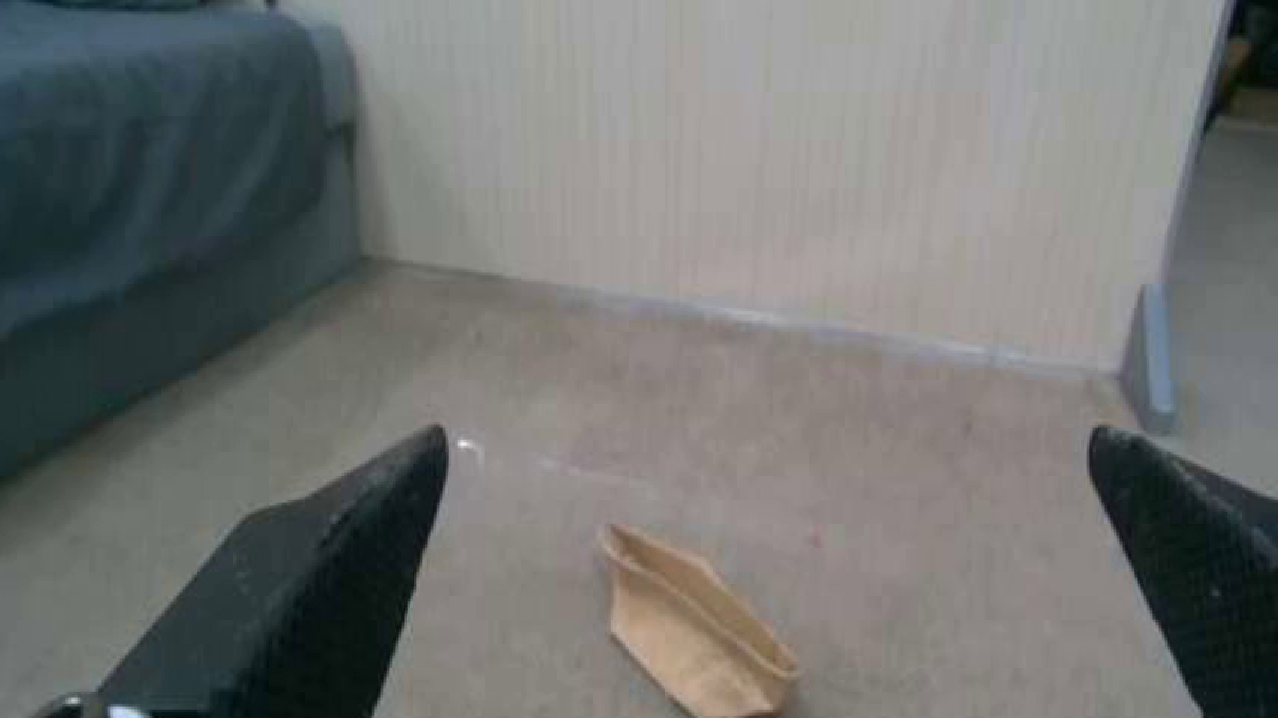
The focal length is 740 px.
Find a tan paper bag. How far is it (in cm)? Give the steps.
Pixel: (684, 625)
Edges: (601, 534), (767, 715)
Span in pixels = √((767 - 601)² + (715 - 534)²) = 246 px
True span ≈ 20.5 cm
Depth = focal length × true span / span in pixels = 740 × 20.5 / 246 = 61.7 cm
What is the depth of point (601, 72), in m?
1.06
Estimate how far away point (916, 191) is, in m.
1.02
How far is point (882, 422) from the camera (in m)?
0.91
